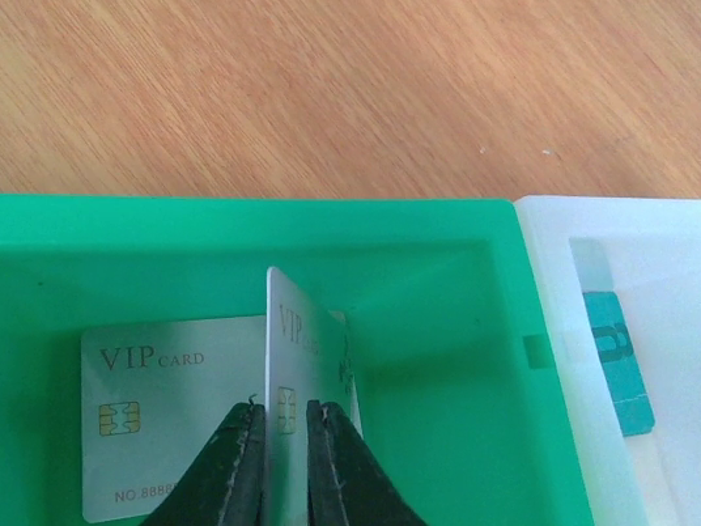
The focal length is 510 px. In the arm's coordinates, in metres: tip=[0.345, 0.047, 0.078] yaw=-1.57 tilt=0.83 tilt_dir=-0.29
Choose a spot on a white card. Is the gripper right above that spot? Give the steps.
White card: pixel (161, 384)
Spot straight below the gripper: (287, 434)
Gap right in the image ≈ -0.019 m
Gap up in the image ≈ 0.013 m
Image right, in the arm's axes = (cos(yaw), sin(yaw)) = (cos(-1.57), sin(-1.57)) = (0.001, -1.000)
Image up, in the arm's axes = (-sin(yaw), cos(yaw)) = (1.000, 0.001)
Move = gap right * image right + gap up * image up = -0.019 * (0.001, -1.000) + 0.013 * (1.000, 0.001) = (0.013, 0.019) m
Target = tip + move = (0.345, 0.047) + (0.013, 0.019) = (0.358, 0.066) m
Distance to move = sqrt(0.013^2 + 0.019^2) = 0.023 m
Lined up (within 0.02 m)? 0.023 >= 0.02, so no
